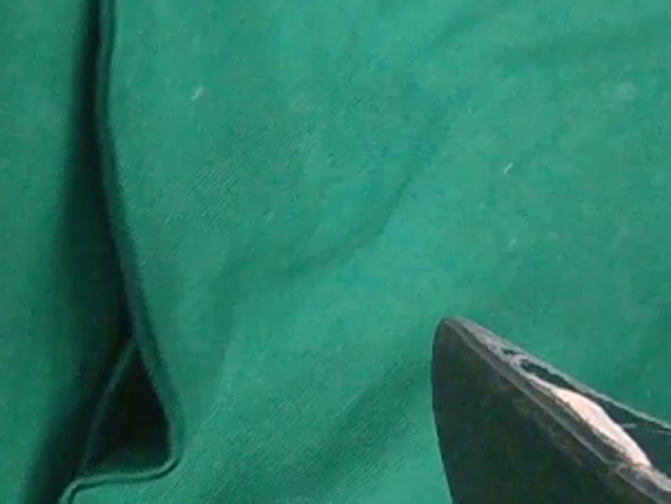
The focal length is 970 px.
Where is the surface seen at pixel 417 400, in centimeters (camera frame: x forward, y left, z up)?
(26.9, -2.1, -4.0)

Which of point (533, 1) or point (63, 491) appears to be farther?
point (533, 1)

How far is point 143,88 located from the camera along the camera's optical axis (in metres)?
0.210

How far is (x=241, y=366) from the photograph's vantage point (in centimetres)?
23.7

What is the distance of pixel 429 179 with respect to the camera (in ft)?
0.931

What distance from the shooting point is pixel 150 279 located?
0.696ft

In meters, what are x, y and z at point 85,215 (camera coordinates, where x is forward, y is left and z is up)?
(0.202, 0.054, 0.008)

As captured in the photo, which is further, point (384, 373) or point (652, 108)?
point (652, 108)

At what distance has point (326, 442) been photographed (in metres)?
0.250

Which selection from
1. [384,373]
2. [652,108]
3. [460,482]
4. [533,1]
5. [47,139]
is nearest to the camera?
[460,482]

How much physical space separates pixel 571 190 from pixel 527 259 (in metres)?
0.028

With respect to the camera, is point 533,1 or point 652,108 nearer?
point 533,1

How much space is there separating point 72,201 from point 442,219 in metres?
0.123

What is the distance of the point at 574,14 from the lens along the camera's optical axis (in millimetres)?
313

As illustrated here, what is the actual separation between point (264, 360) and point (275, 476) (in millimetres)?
28

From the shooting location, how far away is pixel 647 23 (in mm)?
331

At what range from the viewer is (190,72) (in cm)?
22.2

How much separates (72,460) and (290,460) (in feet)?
0.195

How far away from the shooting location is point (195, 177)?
0.224 meters

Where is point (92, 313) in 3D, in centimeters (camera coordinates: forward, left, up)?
(20.8, 5.4, -1.4)

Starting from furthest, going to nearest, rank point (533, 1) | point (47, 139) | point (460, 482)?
1. point (533, 1)
2. point (47, 139)
3. point (460, 482)

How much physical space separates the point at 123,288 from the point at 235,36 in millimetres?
68

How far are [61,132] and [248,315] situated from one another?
71mm
